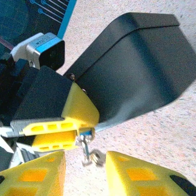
Q1. Is the gripper to the left of the tin @ 135,69 in the image?
A1. Yes.

Q2. Is my end effector aligned on the padlock @ 85,148 inside 2 cm?
A2. No.

Q3. What is the remaining forward travel for the fingers to reach the padlock @ 85,148?
A3. The fingertips would draw even with the padlock @ 85,148 after a forward move of 4.6 cm.

Q4. How far in front of the end effector tip, along its axis, is the tin @ 135,69?
A4. Only counting the approach direction, the tin @ 135,69 is forward of the fingertip plane by 4.5 cm.

